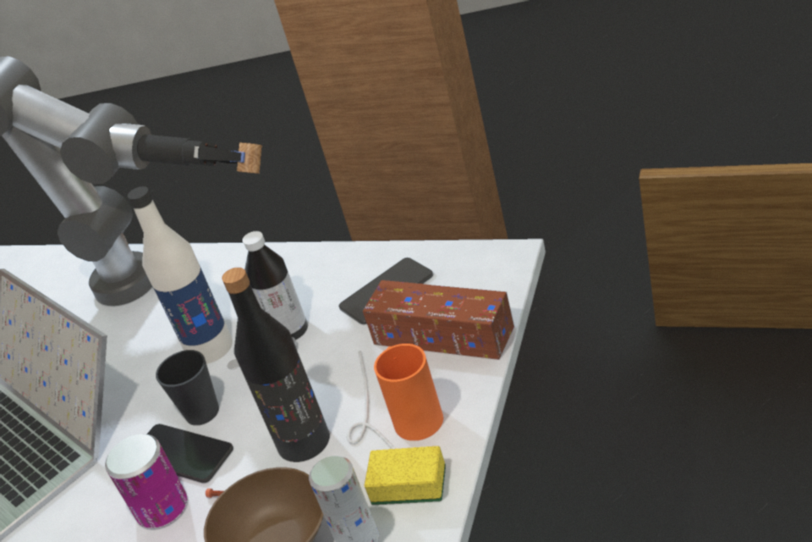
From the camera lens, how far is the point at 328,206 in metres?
3.574

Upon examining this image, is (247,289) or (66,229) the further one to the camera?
(66,229)

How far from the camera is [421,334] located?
1549 mm

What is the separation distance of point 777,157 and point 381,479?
2.281 metres

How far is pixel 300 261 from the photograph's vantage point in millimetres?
1816

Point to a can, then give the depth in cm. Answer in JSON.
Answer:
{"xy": [146, 481], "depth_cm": 136.7}

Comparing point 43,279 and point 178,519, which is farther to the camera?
point 43,279

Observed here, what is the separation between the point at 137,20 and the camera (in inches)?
176.99

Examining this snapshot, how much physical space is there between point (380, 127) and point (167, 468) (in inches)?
58.73

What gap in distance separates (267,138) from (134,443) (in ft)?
8.957

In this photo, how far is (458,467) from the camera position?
1.386m

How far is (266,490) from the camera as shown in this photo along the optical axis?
1.397 metres

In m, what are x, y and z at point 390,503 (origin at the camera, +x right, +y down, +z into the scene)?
(-0.020, 0.294, 1.361)

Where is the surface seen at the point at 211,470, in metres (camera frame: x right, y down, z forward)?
(-0.265, 0.272, 1.470)

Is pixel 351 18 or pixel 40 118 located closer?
pixel 40 118

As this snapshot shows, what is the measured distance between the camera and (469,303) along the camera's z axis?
4.998ft

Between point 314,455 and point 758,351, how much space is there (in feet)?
5.057

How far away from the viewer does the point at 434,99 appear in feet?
8.626
